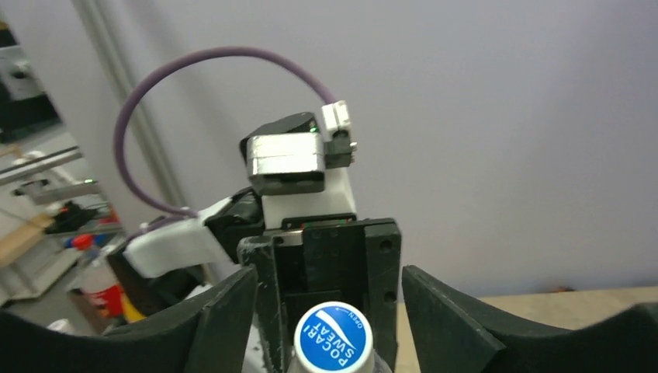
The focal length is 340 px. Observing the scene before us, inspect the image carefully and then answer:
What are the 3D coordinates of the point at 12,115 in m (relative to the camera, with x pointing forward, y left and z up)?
(0.836, 0.810, 0.187)

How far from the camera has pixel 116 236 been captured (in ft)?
4.08

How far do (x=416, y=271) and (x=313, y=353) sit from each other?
0.05 metres

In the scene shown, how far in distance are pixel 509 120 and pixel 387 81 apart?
0.23 meters

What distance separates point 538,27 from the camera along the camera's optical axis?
0.52 m

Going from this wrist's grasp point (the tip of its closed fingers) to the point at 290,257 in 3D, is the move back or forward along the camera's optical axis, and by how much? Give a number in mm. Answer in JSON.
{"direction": "forward", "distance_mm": 81}

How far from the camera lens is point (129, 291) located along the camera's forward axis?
0.46 metres

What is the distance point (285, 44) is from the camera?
0.56 metres

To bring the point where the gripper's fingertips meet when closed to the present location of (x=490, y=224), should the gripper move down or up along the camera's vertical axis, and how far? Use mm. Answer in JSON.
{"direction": "down", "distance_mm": 36}

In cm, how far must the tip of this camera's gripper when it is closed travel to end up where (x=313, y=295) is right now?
9.0

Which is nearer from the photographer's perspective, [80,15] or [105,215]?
[80,15]

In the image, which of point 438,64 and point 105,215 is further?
point 105,215

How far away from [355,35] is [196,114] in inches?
12.88

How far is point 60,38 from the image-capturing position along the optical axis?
2.196 ft

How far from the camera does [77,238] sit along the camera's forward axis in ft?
2.16

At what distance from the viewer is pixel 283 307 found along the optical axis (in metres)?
0.22

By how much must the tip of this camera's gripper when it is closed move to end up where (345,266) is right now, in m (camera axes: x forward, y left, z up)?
(0.079, -0.009, -0.015)

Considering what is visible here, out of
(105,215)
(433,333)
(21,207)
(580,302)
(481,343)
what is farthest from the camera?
(21,207)

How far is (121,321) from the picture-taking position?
70.9cm

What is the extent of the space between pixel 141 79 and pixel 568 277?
966 mm

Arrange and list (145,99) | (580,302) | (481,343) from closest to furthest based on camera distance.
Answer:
(481,343) < (145,99) < (580,302)

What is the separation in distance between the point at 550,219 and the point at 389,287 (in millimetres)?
618

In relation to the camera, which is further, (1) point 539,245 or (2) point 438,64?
(1) point 539,245

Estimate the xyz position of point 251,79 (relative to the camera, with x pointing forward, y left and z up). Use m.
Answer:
(0.595, 0.149, 0.196)

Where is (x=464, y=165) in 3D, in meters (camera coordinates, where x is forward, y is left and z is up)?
(0.639, -0.246, 0.046)

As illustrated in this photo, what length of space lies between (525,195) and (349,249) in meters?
0.57

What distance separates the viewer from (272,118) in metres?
0.63
